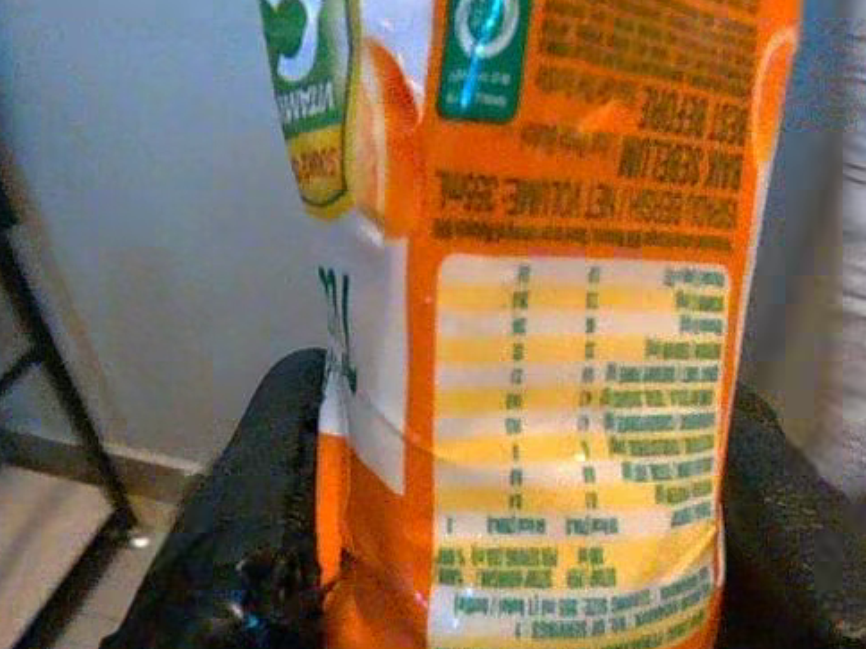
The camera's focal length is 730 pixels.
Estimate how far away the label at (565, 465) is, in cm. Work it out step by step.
Physical size ≈ 2.4 cm
Edge pixels: (438, 462), (715, 469)
Size in pixels = √((715 − 438)² + (469 − 462)²) = 277 px
Distance from the camera = focal length × physical size / size in pixels = 730 × 2.4 / 277 = 6.3 cm
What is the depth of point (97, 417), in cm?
97.4
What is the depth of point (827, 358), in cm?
33.1
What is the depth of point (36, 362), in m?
0.793
